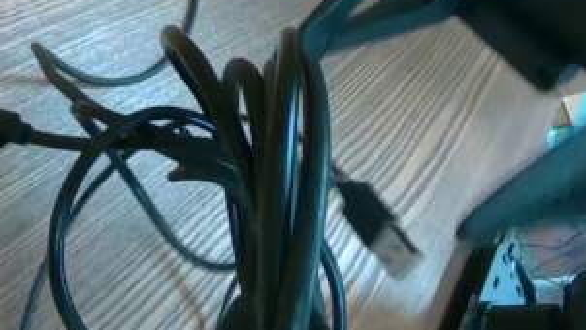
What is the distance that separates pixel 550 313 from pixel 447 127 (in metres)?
0.20

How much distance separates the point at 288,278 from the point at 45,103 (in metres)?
0.24

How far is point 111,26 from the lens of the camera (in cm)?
32.0

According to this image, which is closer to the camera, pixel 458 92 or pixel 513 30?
pixel 513 30

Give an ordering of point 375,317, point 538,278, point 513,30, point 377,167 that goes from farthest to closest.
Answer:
1. point 538,278
2. point 377,167
3. point 375,317
4. point 513,30

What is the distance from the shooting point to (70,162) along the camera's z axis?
29.0cm

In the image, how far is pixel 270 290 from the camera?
8.0cm

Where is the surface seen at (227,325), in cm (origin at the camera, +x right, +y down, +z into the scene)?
(-0.8, 2.0, 8.3)

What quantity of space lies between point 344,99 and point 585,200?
1.002 ft

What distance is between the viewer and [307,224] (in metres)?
0.08

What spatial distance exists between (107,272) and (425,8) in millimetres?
185

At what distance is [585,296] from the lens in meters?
0.46

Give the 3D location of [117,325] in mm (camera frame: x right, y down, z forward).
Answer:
(-81, 73, 295)

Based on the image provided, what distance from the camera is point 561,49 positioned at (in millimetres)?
214

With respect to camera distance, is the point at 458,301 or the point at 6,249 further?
the point at 458,301

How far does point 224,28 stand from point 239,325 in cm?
32.5

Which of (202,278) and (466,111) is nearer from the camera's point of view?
(202,278)

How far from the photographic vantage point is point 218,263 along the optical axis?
0.35 meters

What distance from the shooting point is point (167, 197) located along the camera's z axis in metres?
0.33

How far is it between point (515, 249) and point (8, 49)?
485 millimetres

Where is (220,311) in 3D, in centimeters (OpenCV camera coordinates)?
(-3.9, 7.8, 34.5)

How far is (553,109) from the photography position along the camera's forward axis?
89.8cm

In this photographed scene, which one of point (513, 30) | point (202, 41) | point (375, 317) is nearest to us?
point (513, 30)
